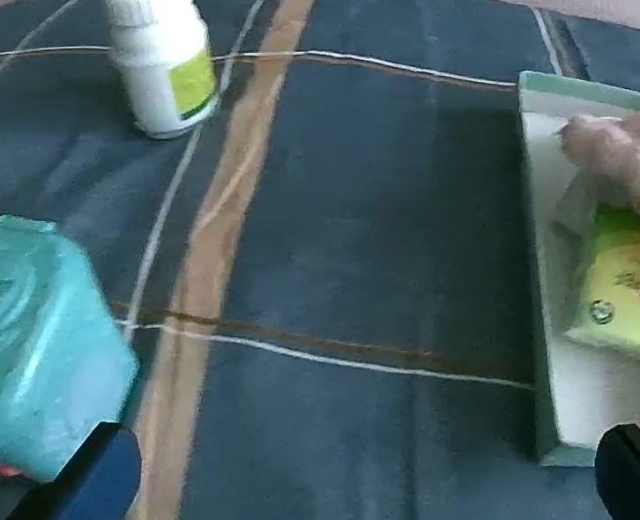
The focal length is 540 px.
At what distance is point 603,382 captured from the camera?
20.9cm

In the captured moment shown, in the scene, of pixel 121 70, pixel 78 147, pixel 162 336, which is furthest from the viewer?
pixel 78 147

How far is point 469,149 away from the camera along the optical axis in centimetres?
29.8

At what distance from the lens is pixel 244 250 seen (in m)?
0.259

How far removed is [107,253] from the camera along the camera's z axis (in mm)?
261

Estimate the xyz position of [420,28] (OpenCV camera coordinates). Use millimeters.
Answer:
(74, -175, 377)

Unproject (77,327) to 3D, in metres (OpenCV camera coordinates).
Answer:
(-0.081, 0.022, 0.166)

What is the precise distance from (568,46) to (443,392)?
0.311 meters

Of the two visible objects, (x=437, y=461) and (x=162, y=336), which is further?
(x=162, y=336)

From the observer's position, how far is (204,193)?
283 millimetres

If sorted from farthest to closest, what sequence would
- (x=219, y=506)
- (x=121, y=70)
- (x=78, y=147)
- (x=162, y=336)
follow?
(x=78, y=147), (x=121, y=70), (x=162, y=336), (x=219, y=506)

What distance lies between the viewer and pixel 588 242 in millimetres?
221

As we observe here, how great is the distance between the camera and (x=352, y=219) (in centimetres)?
26.9

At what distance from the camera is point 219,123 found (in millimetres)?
317

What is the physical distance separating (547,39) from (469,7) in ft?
0.240

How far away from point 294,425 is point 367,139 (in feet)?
0.556

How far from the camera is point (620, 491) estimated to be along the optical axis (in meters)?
0.088

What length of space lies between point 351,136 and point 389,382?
0.151 meters

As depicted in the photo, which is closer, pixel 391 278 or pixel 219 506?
pixel 219 506

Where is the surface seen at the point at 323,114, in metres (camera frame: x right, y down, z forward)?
(0.001, -0.088, 0.317)

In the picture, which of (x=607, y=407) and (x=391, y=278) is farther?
(x=391, y=278)

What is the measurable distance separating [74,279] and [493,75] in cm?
29.8
